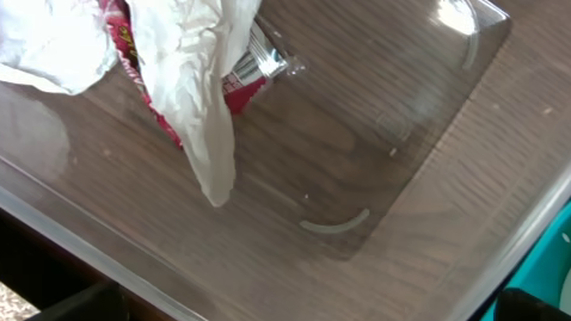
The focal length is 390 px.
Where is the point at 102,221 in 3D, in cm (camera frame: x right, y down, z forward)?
(-11.0, 3.7, 24.0)

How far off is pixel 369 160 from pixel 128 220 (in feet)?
0.481

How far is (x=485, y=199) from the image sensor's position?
20.5cm

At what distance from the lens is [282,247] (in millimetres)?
225

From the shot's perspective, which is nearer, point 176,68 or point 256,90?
point 176,68

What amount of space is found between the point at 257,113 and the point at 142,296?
0.133 metres

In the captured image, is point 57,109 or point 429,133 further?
point 57,109

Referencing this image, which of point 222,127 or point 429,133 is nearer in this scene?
point 222,127

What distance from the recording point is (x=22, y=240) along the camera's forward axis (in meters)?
0.248

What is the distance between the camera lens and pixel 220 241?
0.755 ft

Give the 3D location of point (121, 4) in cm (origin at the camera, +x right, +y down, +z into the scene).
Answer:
(-7.6, -7.3, 18.7)

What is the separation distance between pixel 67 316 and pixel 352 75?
0.170 meters

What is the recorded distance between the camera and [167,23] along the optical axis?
0.171 metres

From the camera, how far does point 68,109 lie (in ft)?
0.766

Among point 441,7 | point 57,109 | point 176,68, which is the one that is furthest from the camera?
point 57,109

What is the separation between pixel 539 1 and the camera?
0.189m

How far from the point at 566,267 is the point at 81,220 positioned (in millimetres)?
273

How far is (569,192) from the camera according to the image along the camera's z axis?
0.636 ft

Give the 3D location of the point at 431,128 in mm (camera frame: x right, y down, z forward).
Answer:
(79, -17, 204)

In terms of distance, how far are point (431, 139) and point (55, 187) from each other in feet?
0.728

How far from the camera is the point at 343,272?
222mm

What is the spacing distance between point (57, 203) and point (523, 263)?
268mm

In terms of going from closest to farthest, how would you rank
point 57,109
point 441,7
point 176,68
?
point 176,68, point 441,7, point 57,109
